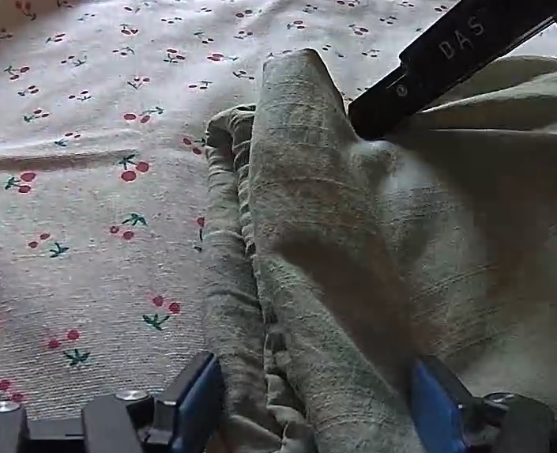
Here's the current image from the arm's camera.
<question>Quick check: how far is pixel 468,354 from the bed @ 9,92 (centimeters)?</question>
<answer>About 25.1 centimeters.</answer>
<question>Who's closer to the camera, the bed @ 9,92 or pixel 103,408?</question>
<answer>Pixel 103,408, it seems.</answer>
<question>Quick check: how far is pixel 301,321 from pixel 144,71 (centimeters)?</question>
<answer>Approximately 19.9 centimeters.</answer>
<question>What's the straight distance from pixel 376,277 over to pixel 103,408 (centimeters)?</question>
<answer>Around 8.5 centimeters, point to point.</answer>
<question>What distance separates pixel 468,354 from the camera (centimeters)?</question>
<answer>It's roughly 15.0 centimeters from the lens.</answer>
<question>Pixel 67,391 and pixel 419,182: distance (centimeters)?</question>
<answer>About 13.2 centimeters.</answer>
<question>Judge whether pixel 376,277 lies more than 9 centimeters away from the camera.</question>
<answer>yes</answer>
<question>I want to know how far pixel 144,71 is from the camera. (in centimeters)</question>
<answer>Roughly 29.7 centimeters from the viewpoint.</answer>
